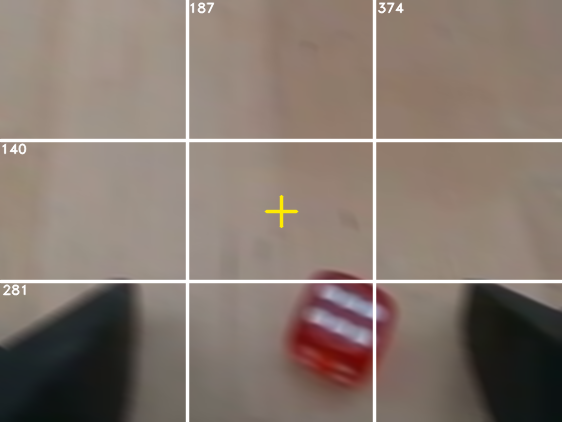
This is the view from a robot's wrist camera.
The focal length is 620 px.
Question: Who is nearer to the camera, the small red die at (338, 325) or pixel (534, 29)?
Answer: The small red die at (338, 325)

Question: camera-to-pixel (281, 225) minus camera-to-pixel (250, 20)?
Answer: -25 mm

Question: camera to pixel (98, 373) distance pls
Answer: 84 mm

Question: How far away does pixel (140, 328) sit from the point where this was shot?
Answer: 106 mm

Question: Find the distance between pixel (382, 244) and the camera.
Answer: 116 mm

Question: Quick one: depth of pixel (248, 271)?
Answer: 112 mm

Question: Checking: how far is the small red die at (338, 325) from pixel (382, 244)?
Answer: 26 mm

